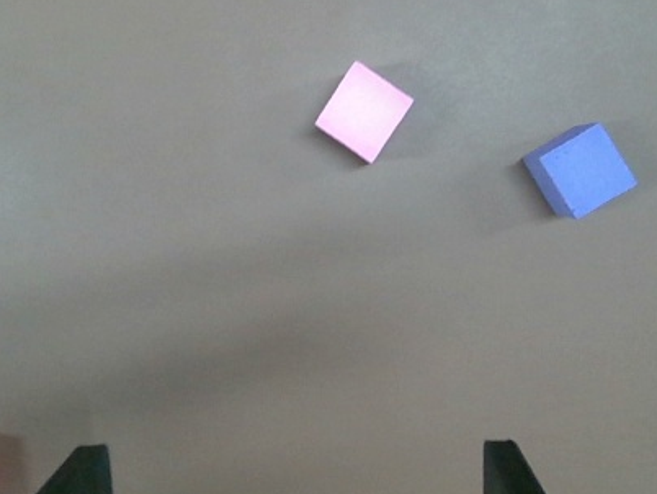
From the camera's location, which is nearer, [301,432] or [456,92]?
[456,92]

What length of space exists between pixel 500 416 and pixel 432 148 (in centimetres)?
26.6

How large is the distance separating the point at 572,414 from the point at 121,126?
510 millimetres

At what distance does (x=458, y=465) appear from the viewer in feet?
2.04

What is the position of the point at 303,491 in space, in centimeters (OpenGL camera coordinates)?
(-2.5, -24.1, -63.6)

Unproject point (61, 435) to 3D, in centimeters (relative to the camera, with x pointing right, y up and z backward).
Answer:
(-26.7, -18.8, -64.2)

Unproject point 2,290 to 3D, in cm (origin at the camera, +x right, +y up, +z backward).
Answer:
(-31.9, -4.2, -62.4)

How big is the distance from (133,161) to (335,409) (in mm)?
307

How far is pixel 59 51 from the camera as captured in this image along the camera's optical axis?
58.7 centimetres

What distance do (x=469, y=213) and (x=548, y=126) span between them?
10.6 cm

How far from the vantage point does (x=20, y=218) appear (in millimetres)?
612

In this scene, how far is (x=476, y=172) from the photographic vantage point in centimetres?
58.0

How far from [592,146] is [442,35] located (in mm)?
167

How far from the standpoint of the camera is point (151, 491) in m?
0.65

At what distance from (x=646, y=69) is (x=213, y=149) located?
404 millimetres

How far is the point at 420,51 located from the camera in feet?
1.86

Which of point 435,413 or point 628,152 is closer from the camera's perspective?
point 628,152

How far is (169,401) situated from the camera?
24.79 inches

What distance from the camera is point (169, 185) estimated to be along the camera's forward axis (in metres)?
0.60

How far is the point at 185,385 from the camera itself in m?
0.63
